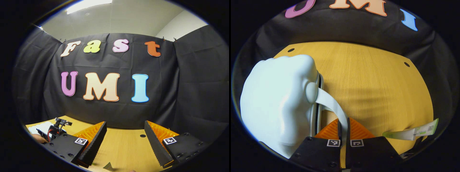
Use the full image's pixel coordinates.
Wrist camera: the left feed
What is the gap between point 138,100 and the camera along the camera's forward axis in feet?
2.256

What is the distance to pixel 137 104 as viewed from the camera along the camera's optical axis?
2.251ft

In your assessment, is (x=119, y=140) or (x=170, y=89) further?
(x=170, y=89)

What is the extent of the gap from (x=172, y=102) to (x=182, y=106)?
13.5 centimetres

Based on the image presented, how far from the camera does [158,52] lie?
0.725 m

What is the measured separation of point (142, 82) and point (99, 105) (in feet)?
1.609

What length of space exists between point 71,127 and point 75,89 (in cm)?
46.9

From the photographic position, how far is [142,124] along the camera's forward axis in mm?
669

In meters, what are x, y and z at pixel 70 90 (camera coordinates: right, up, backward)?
(-0.500, -0.055, -0.761)

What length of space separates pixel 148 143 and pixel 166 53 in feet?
3.642

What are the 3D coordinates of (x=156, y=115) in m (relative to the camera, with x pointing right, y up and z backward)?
(0.432, -0.362, -0.669)

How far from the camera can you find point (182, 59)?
0.582 metres

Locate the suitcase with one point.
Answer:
[40, 127]

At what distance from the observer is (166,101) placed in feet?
2.167

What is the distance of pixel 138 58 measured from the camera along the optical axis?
745 millimetres

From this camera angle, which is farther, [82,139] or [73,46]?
[73,46]

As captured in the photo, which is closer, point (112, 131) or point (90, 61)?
point (112, 131)

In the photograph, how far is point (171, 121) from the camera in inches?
25.02
